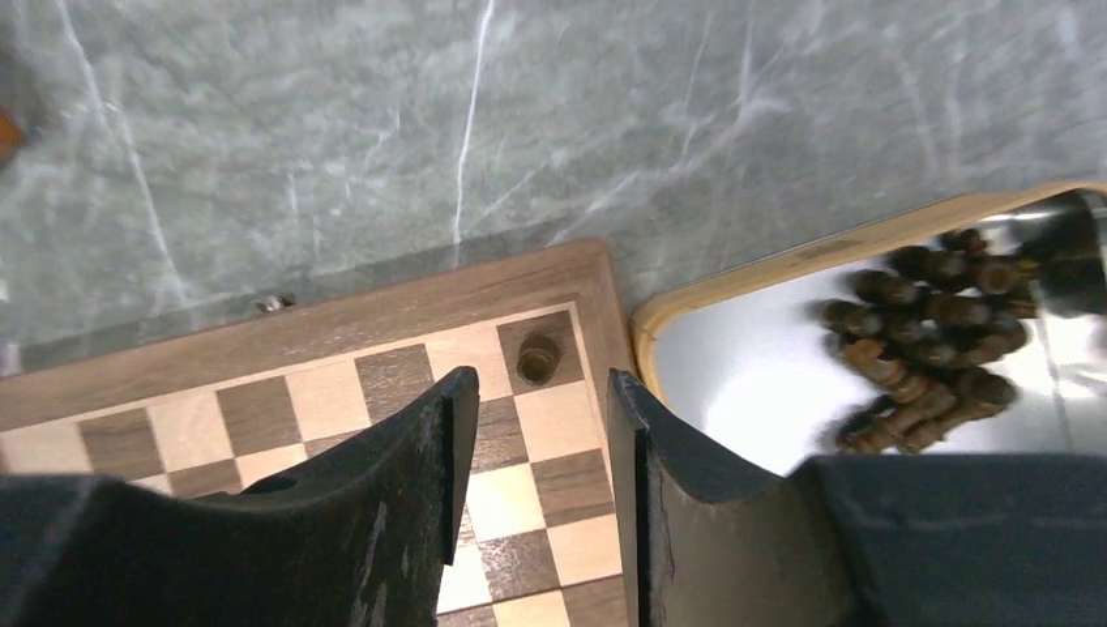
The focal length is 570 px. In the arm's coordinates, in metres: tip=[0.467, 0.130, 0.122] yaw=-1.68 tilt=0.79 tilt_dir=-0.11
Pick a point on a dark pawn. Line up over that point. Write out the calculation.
Dark pawn: pixel (881, 288)
Where the gripper would land: (551, 340)
Error right in the image ≈ 0.139 m
Error up in the image ≈ 0.022 m
Image right, in the arm's axes = (cos(yaw), sin(yaw)) = (cos(-1.68), sin(-1.68)) = (-0.109, -0.994)
Image up, in the arm's axes = (-sin(yaw), cos(yaw)) = (0.994, -0.109)
Move = error right × image right + error up × image up = 0.139 × (-0.109, -0.994) + 0.022 × (0.994, -0.109) = (0.007, -0.141) m
New position = tip + move = (0.467, 0.130) + (0.007, -0.141) = (0.474, -0.011) m
Length of the move = √(0.007² + (-0.141)²) = 0.141 m
Lined up to begin with (within 0.02 m)? 0.141 ≥ 0.02, so no
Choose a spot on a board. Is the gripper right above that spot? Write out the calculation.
Board: pixel (197, 438)
Where the gripper would land: (551, 340)
Error right in the image ≈ -0.151 m
Error up in the image ≈ -0.042 m
Image right, in the arm's axes = (cos(yaw), sin(yaw)) = (cos(-1.68), sin(-1.68)) = (-0.109, -0.994)
Image up, in the arm's axes = (-sin(yaw), cos(yaw)) = (0.994, -0.109)
Move = error right × image right + error up × image up = -0.151 × (-0.109, -0.994) + (-0.042) × (0.994, -0.109) = (-0.025, 0.155) m
New position = tip + move = (0.467, 0.130) + (-0.025, 0.155) = (0.442, 0.285) m
Length of the move = √((-0.025)² + 0.155²) = 0.157 m
Lined up (within 0.02 m)? 0.157 ≥ 0.02, so no
